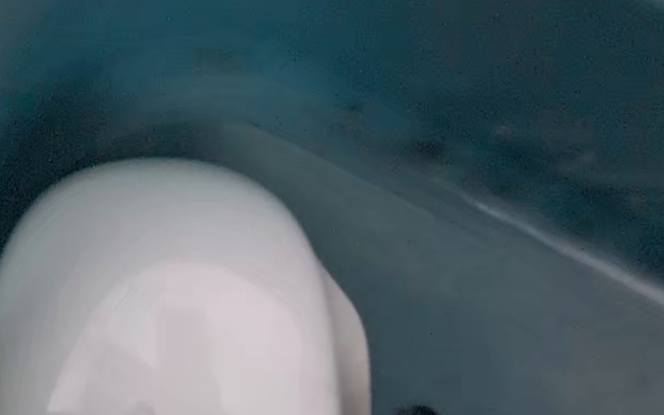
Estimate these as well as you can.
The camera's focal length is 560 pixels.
pixel (435, 404) range from camera (centimetres):
12.8
pixel (382, 256) depth estimate (centimetres):
12.3
pixel (463, 171) observed depth (centimetres):
12.3
distance from camera to pixel (475, 304) (centimetres):
12.9
depth reading for pixel (532, 225) (centimetres):
13.0
pixel (463, 171)–pixel (532, 225) distance (centimetres):
1.8
